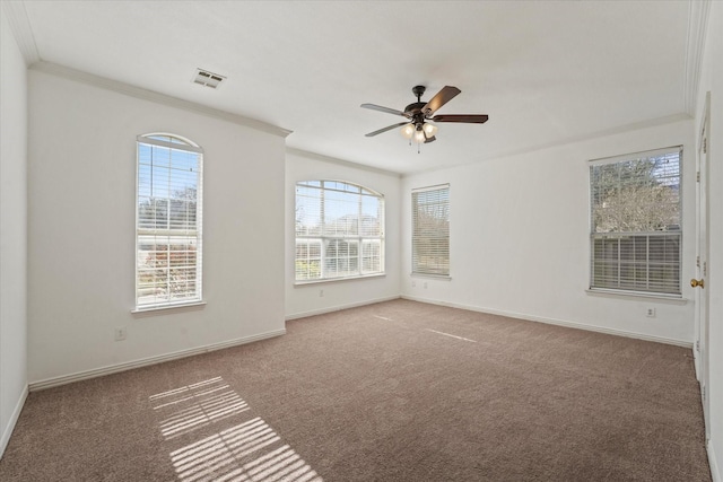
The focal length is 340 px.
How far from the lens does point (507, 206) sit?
5.54 metres

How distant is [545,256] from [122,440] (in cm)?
531

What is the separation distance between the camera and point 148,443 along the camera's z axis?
6.84ft

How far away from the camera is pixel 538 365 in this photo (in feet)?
11.1

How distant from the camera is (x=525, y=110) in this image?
3738 millimetres

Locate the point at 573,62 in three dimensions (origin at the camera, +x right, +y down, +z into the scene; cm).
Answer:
(175, -147, 277)

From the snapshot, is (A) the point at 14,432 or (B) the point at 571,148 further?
(B) the point at 571,148

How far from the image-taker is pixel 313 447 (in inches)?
80.6

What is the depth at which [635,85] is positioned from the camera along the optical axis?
3.16m

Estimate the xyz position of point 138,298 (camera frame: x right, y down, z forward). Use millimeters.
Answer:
(-2215, 572, 3336)

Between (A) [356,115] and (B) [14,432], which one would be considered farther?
(A) [356,115]

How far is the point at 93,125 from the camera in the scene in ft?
10.1

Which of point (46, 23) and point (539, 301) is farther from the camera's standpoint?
point (539, 301)

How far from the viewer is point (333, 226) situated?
19.7 feet

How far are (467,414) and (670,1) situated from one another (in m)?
3.00

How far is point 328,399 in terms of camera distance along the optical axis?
267 cm

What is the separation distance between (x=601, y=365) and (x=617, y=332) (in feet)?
4.58

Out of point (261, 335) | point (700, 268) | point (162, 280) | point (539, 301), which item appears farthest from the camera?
point (539, 301)

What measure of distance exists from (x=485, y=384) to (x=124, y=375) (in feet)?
10.8

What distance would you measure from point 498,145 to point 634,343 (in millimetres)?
3096

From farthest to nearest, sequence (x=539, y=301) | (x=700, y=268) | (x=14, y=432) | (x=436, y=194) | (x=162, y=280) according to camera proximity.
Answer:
(x=436, y=194), (x=539, y=301), (x=162, y=280), (x=700, y=268), (x=14, y=432)

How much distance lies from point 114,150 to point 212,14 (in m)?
1.78

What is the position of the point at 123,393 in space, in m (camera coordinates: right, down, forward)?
(-1.95, 1.25, 2.75)
